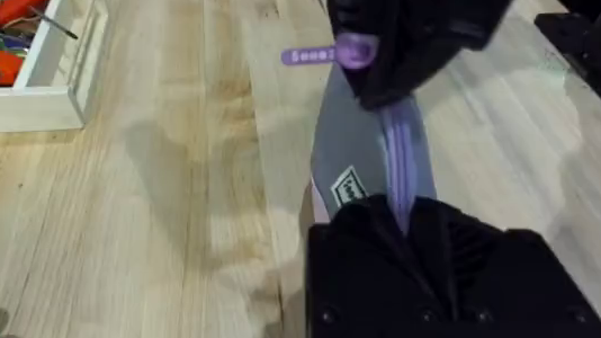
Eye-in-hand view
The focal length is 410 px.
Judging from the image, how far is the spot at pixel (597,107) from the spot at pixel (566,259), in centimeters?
About 21.7 cm.
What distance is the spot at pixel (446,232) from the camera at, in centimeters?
Looks like 13.6 cm.
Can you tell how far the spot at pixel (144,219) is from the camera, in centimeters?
Around 31.5 cm.
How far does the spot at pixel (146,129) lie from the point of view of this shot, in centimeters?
I'd say 37.3 cm.
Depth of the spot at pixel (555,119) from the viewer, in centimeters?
Its depth is about 42.6 cm.
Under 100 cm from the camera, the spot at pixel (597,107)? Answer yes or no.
Yes
